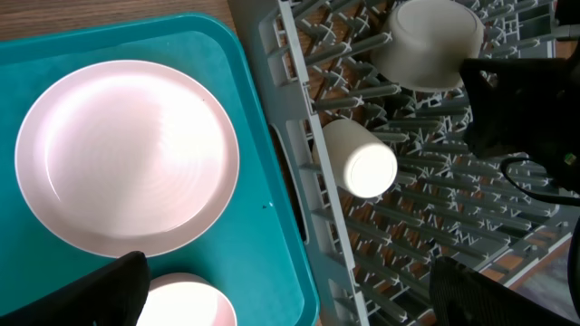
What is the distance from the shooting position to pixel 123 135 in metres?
0.28

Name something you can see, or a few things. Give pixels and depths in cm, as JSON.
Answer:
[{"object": "white bowl", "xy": [436, 41], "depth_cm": 30.6}]

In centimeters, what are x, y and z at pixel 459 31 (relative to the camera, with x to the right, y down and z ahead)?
(17.8, -14.1, 30.9)

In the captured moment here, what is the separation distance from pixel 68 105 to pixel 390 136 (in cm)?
34.5

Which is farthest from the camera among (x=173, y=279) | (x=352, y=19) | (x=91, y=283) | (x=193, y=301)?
(x=352, y=19)

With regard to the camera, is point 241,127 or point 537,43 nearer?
point 241,127

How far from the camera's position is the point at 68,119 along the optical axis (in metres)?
0.26

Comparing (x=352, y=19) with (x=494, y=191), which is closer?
(x=352, y=19)

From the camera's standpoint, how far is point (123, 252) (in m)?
0.28

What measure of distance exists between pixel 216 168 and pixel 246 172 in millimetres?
37

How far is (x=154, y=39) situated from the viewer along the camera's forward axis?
287mm

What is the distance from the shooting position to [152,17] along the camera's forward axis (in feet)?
0.89

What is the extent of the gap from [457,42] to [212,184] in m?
0.30

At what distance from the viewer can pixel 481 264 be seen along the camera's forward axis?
432 mm

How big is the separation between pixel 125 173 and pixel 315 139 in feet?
0.62

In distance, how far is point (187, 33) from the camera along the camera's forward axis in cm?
29.8

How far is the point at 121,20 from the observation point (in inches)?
10.85

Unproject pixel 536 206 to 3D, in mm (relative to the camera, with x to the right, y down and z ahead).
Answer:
(423, 73, 503)
